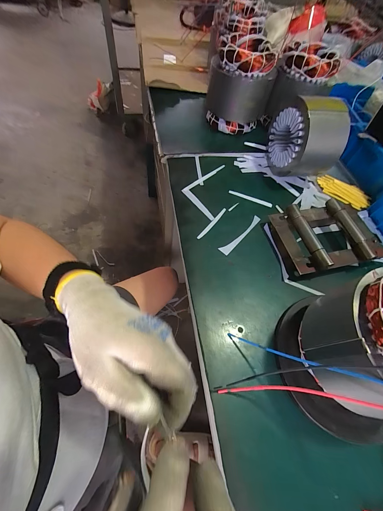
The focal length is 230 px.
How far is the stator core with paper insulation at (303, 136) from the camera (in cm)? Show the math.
Endpoints: (267, 135), (349, 135)
Actual size ≈ 17.5 cm
Size in the image = 349 − 267 = 82 px
Depth = focal length × actual size / size in the image = 230 × 17.5 / 82 = 49.1 cm
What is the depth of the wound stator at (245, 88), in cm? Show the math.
Endpoints: (249, 33), (233, 134)
Actual size ≈ 24.9 cm
Size in the image = √((249 − 233)² + (134 − 33)²) = 102 px
Depth = focal length × actual size / size in the image = 230 × 24.9 / 102 = 56.1 cm
